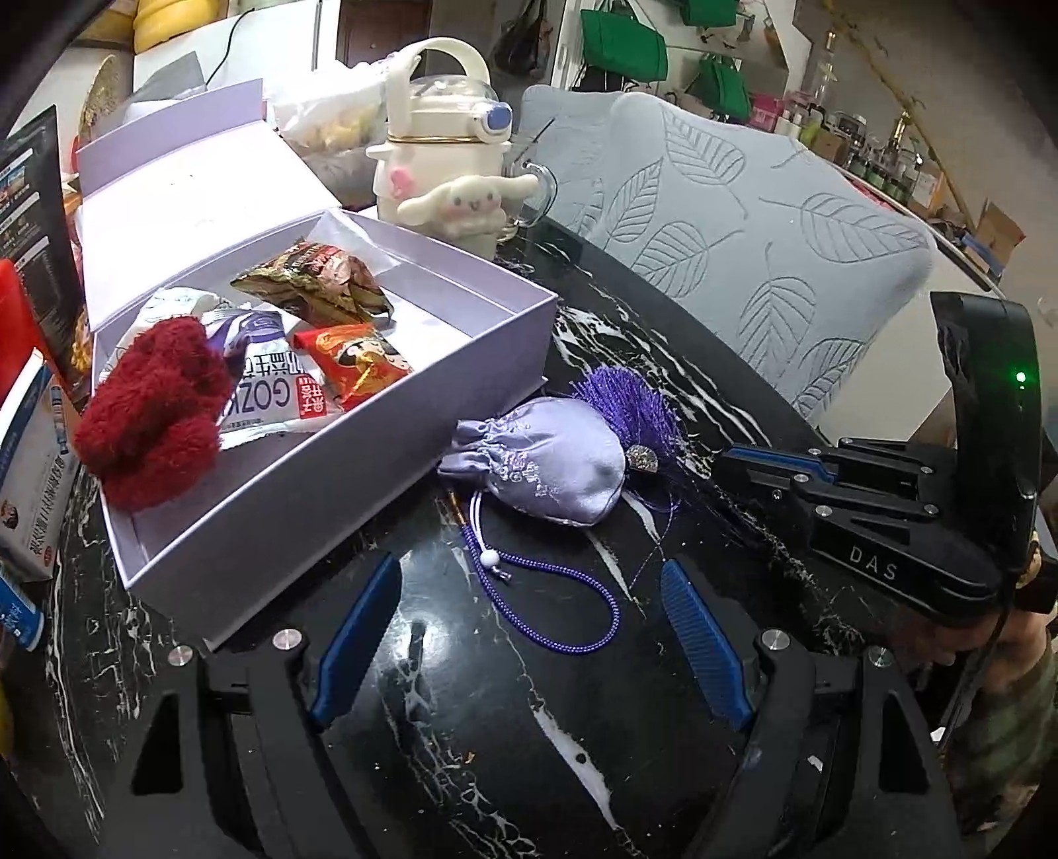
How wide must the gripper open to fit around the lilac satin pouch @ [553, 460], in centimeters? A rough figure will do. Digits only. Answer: 7
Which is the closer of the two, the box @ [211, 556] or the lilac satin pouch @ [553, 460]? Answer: box
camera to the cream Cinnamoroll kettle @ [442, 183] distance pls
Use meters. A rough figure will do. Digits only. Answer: 0.22
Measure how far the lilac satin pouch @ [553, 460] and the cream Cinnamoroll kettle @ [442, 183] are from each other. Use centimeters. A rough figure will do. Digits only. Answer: 19
